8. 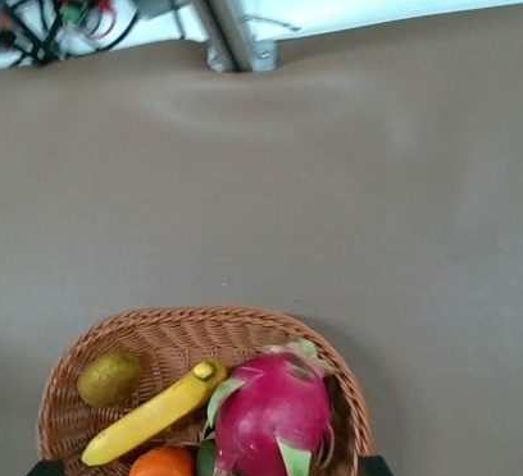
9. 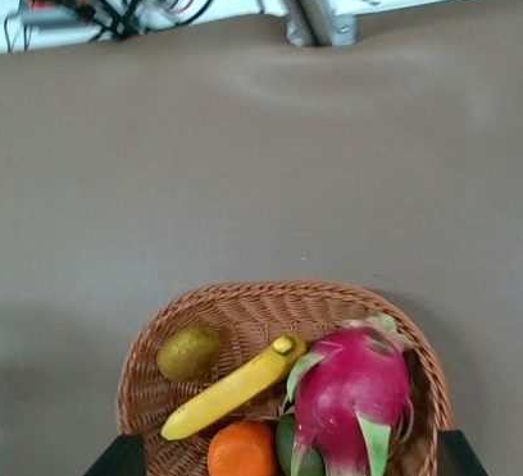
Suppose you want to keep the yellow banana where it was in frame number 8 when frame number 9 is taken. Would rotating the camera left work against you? Yes
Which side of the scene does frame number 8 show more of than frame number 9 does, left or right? Right
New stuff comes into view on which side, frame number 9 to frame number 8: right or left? Right
